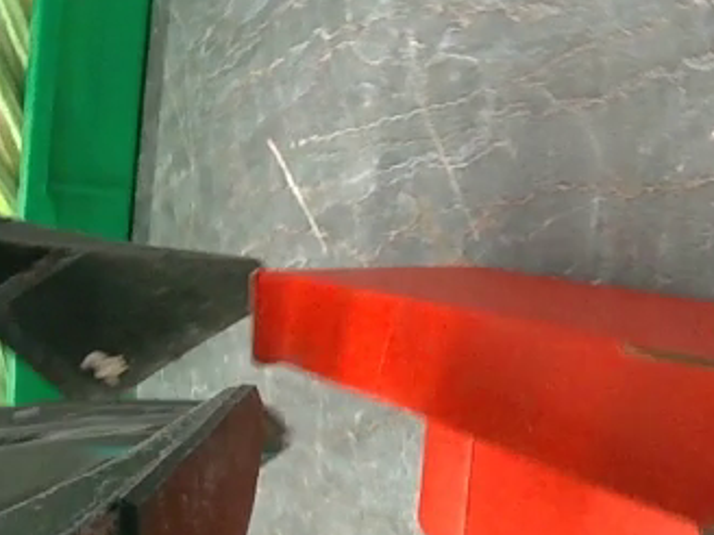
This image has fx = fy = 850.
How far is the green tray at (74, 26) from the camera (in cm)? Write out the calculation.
Actual size ≈ 6.3 cm
Edges: (30, 23), (149, 32)
Size in the image = √((149 - 30)² + (32 - 23)²) = 119 px
Depth = focal length · actual size / size in the image = 850 · 6.3 / 119 = 45.0 cm
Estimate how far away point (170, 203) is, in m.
0.452
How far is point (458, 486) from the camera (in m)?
0.286
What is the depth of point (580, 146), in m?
0.253
